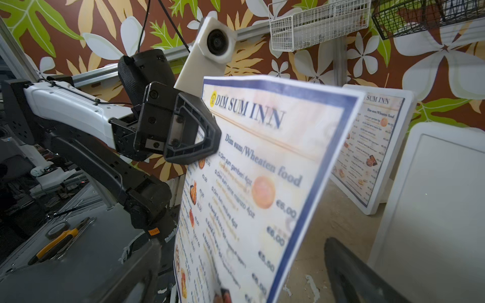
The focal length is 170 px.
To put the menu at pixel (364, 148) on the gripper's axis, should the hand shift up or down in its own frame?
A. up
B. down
B
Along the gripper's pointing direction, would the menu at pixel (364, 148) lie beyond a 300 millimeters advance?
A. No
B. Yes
A
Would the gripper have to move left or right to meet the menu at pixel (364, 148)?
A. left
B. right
B
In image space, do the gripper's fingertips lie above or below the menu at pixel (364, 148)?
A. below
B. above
A
